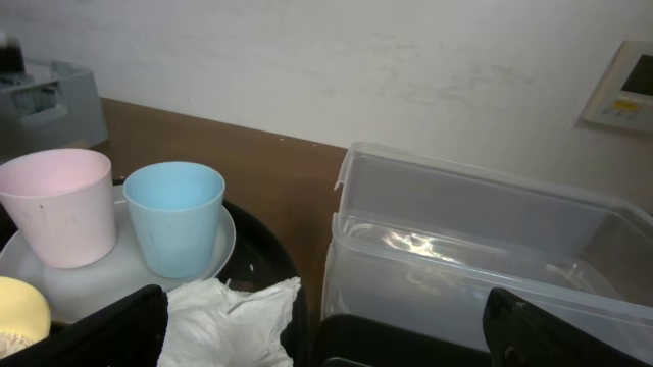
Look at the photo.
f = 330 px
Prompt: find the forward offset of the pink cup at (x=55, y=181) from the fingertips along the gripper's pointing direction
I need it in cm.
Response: Approx. 18.5 cm.

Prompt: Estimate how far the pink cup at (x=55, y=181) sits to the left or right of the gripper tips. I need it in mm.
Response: Left 234 mm.

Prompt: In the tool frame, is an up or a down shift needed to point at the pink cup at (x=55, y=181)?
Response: Down.

